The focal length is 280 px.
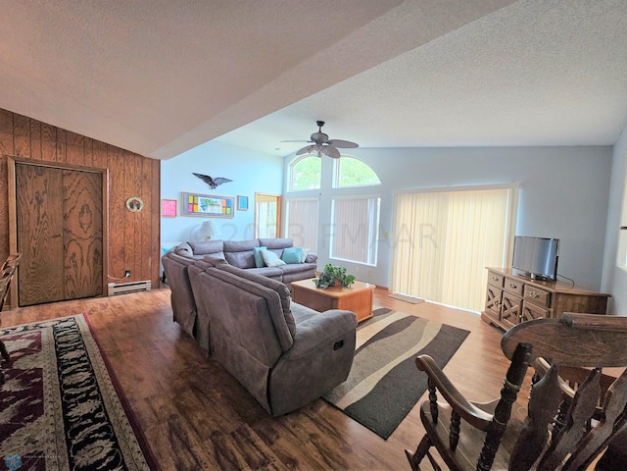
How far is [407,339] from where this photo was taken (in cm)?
304

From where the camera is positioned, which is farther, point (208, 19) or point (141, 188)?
point (141, 188)

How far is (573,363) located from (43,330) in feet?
13.8

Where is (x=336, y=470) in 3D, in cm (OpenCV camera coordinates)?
(12, 122, 143)

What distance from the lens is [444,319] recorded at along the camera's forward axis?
377cm

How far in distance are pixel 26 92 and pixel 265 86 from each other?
2.56m

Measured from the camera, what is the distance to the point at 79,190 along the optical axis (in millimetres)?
4012

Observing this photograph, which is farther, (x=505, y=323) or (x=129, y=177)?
(x=129, y=177)

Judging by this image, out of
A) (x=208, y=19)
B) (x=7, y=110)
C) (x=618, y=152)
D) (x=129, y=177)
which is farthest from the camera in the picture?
(x=129, y=177)

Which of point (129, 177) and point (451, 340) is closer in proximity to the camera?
point (451, 340)

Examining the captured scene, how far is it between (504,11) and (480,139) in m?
2.61

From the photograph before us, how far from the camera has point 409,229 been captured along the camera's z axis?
4.96 m

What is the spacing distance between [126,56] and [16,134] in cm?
311

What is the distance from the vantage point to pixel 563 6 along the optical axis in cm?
126

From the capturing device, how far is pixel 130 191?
441cm

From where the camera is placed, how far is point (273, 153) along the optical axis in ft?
22.6

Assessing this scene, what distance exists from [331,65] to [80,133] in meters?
4.01

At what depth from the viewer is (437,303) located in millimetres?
4555

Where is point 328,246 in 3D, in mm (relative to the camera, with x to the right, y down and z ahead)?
(353, 262, 6402)

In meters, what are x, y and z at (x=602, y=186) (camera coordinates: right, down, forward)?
(3.38, -0.57, 3.22)

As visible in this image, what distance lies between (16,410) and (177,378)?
92cm

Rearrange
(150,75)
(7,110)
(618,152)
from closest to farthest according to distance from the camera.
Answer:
(150,75) → (618,152) → (7,110)

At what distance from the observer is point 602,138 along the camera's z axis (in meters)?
2.95
